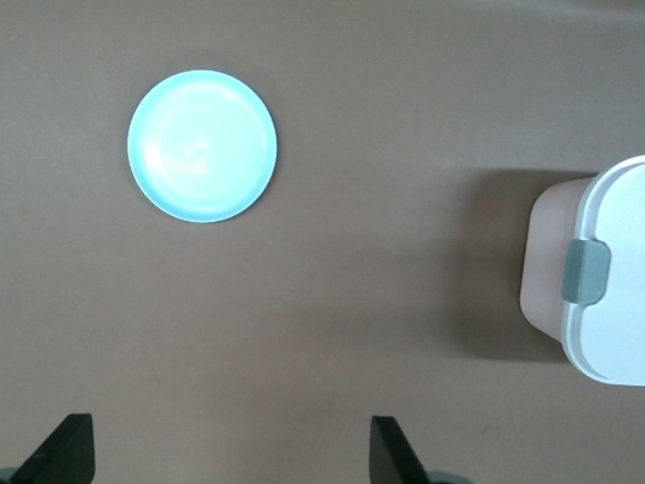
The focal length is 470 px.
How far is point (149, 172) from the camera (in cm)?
59.2
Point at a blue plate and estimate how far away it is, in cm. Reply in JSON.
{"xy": [201, 135], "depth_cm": 59.1}
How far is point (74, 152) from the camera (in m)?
0.598
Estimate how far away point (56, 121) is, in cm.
59.2
